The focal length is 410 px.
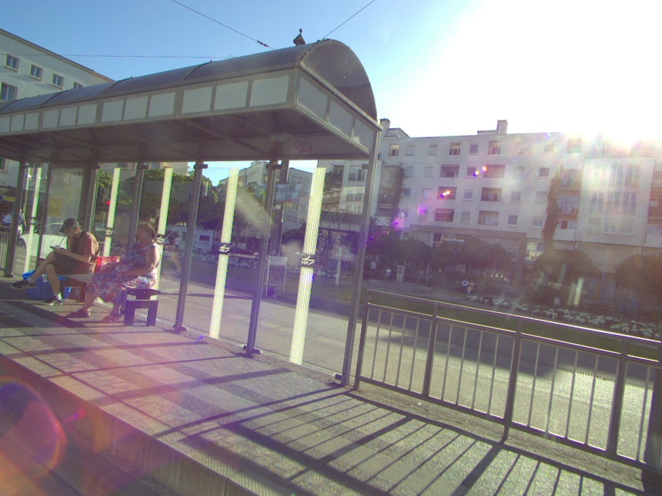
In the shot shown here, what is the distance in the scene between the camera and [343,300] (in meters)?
13.8

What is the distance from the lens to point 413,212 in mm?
55358

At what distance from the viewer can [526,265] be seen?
1879 inches

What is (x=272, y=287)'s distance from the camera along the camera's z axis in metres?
12.6

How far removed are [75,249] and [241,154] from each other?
3088mm

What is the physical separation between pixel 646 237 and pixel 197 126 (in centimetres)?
5009

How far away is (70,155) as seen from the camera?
24.3ft

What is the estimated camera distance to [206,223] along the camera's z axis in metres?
47.1

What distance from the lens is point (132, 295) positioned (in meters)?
5.24

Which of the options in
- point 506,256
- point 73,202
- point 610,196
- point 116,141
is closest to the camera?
point 116,141

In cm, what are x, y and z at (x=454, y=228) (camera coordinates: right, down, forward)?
(1585, -237, 5227)

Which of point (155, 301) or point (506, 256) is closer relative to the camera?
point (155, 301)

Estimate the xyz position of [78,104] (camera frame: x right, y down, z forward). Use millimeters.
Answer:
(-2775, -1515, 4603)

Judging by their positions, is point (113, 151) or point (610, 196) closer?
point (113, 151)

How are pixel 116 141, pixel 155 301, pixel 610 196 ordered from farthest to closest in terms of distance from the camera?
1. pixel 610 196
2. pixel 116 141
3. pixel 155 301

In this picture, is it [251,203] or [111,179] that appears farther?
[251,203]

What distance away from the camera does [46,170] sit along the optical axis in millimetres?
7437

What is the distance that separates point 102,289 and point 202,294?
5945mm

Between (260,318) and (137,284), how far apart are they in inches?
123

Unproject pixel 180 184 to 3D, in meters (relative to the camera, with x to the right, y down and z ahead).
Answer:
(-16.64, -6.77, 45.74)

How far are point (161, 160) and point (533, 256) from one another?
4947cm

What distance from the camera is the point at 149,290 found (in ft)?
18.2

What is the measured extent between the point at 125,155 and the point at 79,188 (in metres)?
1.57
